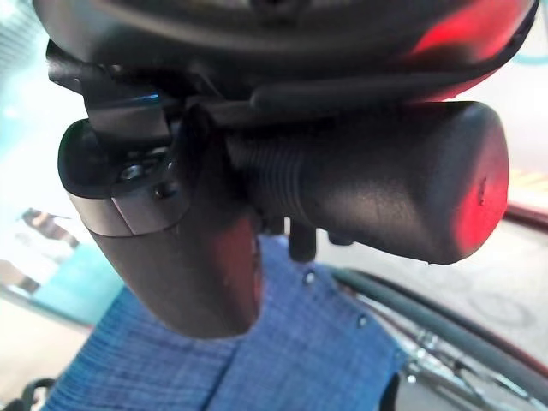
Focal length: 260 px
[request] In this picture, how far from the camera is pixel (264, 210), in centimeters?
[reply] It's 7.0 cm away.
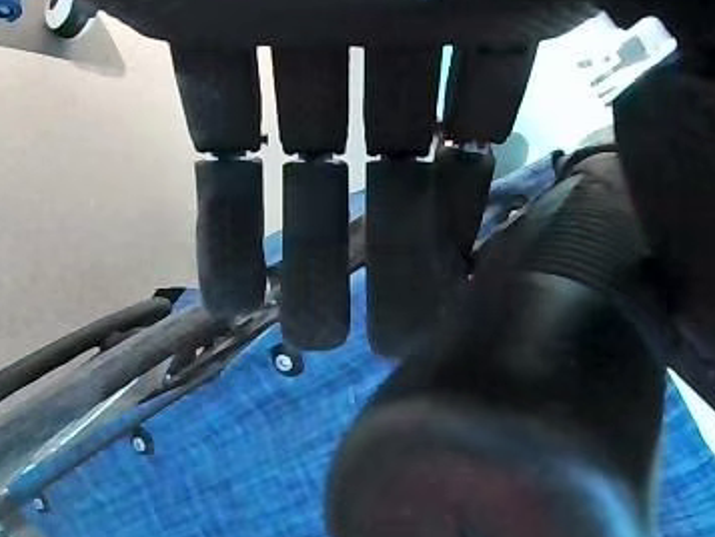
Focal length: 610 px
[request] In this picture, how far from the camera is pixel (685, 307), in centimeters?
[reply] It's 7.0 cm away.
